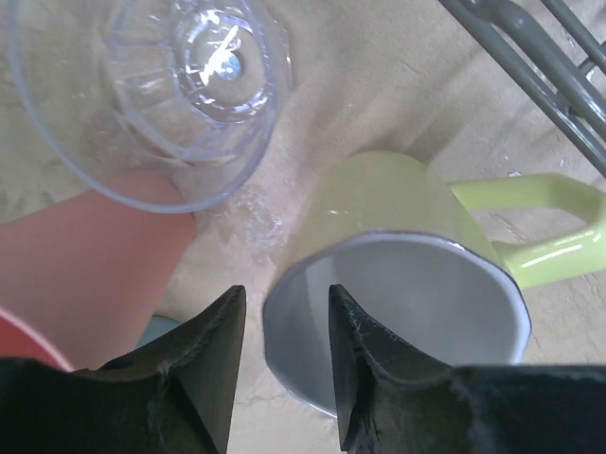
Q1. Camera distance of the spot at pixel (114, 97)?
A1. Seen from the camera, the spot at pixel (114, 97) lies at a depth of 20 cm.

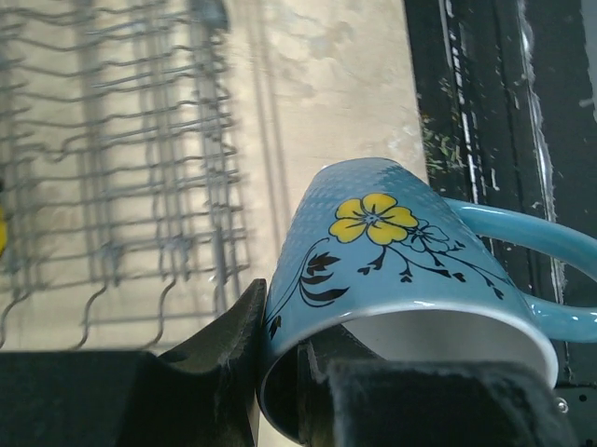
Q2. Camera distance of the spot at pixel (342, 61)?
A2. Seen from the camera, the spot at pixel (342, 61) lies at a depth of 36 cm.

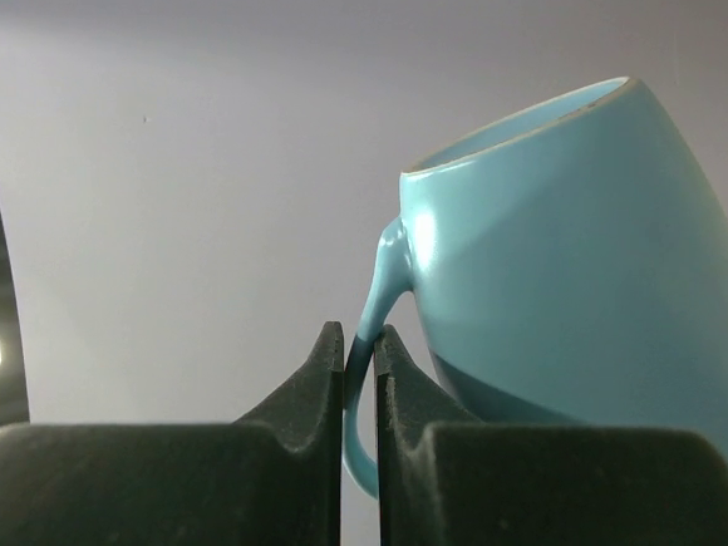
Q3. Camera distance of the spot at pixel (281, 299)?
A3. Seen from the camera, the spot at pixel (281, 299) lies at a depth of 54 cm.

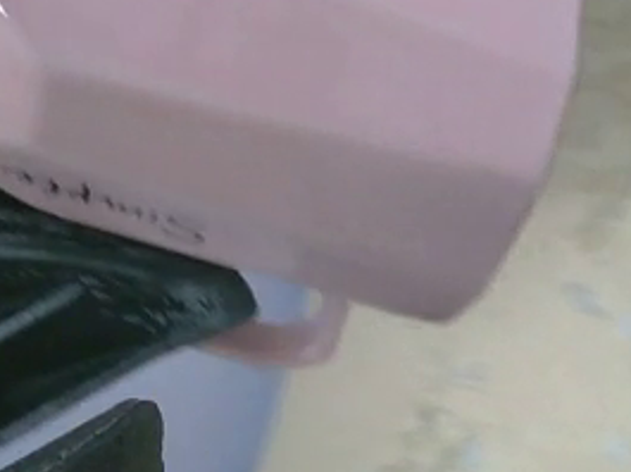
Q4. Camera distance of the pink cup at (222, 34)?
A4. Seen from the camera, the pink cup at (222, 34) lies at a depth of 15 cm.

